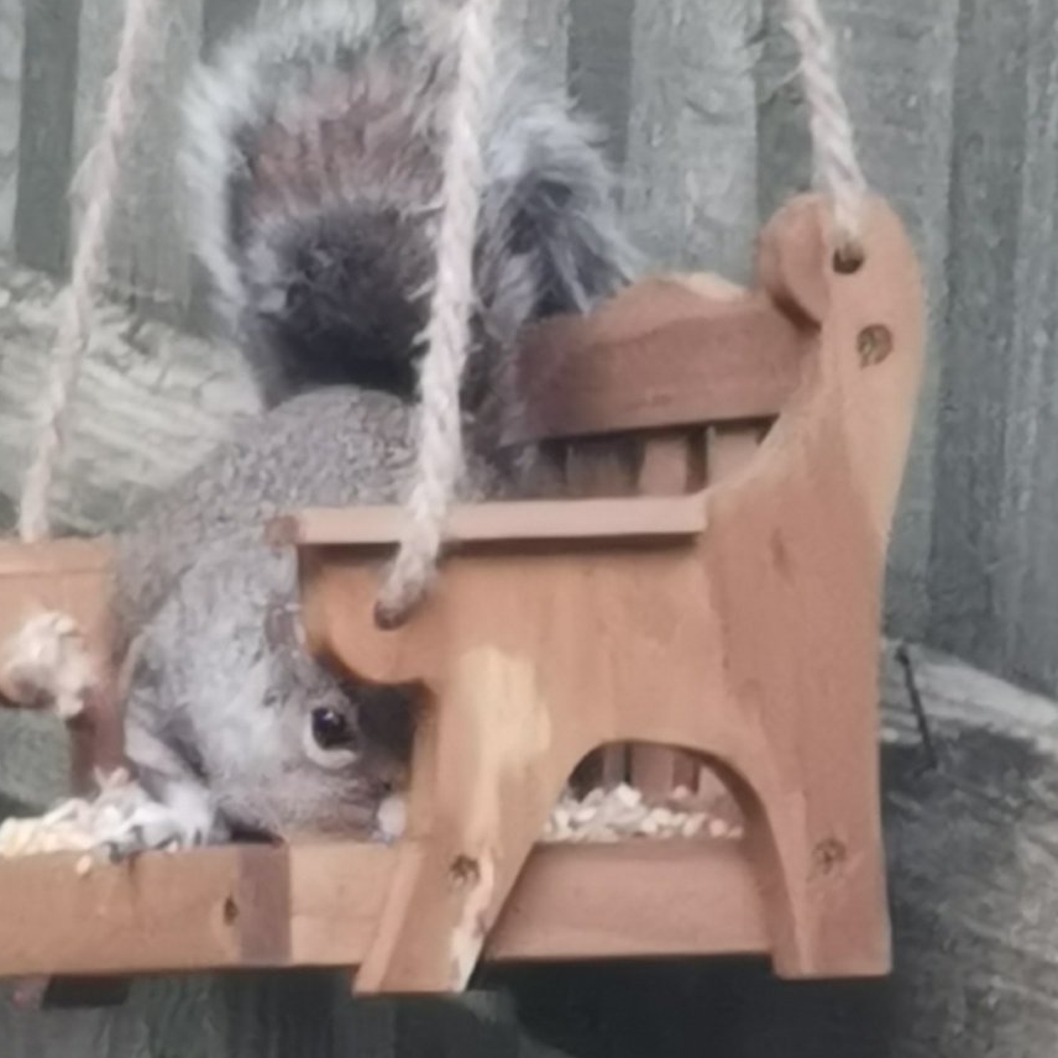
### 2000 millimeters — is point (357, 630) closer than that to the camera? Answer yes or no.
yes

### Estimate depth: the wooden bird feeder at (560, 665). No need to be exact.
1032 millimeters, roughly.

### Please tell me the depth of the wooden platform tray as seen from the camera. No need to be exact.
Looks like 1019 millimeters.

